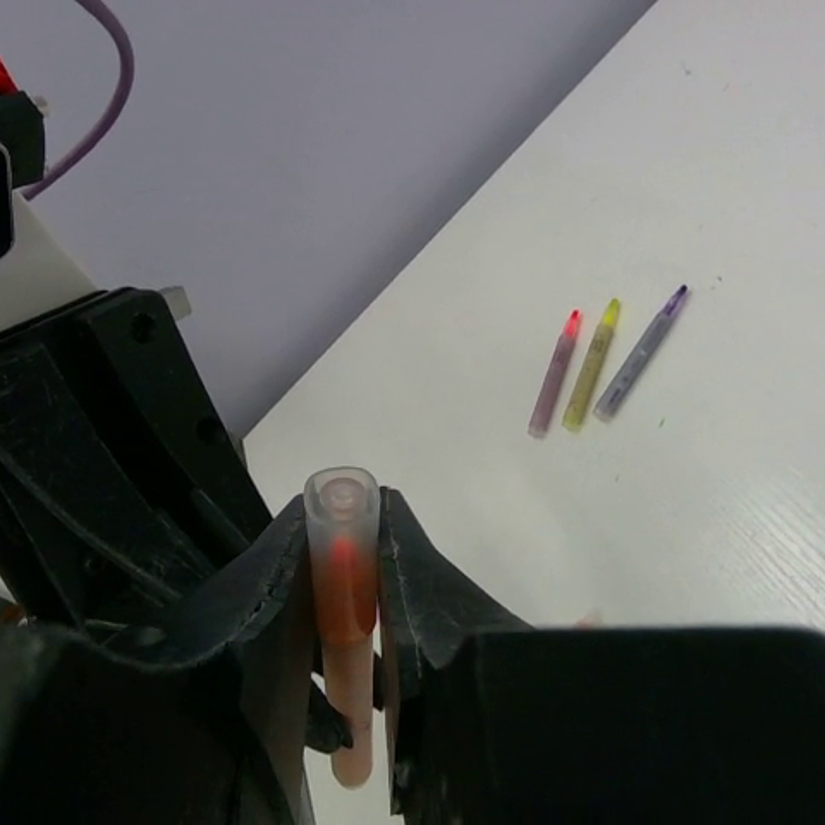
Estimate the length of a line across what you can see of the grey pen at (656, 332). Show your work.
Real size ≈ 10.5 cm
Endpoints: (599, 418), (687, 287)
Apparent size = √((687 - 599)² + (418 - 287)²) = 158 px
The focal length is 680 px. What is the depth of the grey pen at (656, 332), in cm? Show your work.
Distance = focal length × real size / apparent size = 680 × 10.5 / 158 = 45.2 cm
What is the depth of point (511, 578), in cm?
43.3
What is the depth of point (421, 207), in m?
0.735
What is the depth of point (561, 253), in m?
0.558
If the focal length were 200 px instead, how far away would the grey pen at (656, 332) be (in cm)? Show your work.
Distance = focal length × real size / apparent size = 200 × 10.5 / 158 = 13.3 cm
